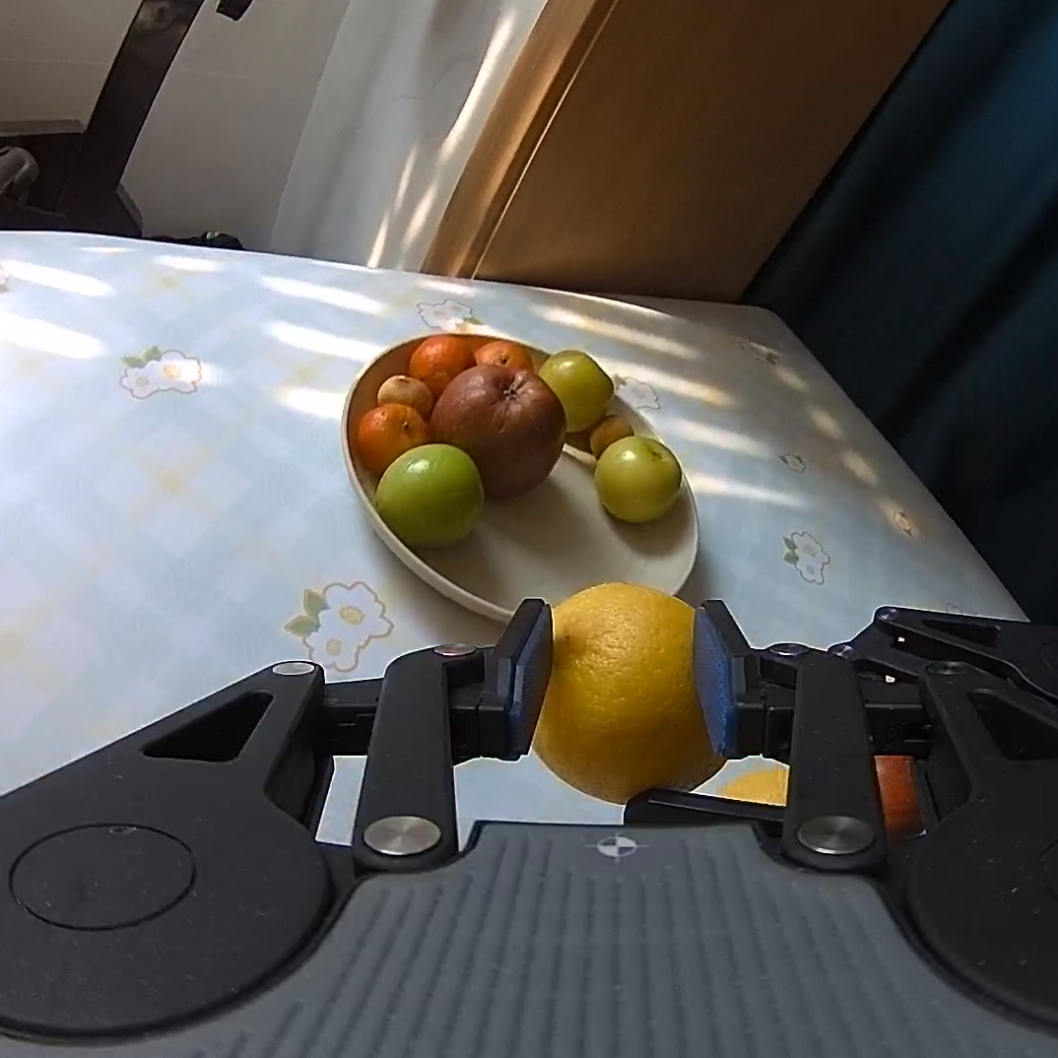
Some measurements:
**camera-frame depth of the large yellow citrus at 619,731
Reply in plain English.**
Roughly 6.0 inches.

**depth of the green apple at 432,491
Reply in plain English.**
Roughly 12.2 inches.

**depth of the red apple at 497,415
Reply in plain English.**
Roughly 13.5 inches.

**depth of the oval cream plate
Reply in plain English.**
Roughly 14.6 inches.

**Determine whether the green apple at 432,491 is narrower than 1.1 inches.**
No

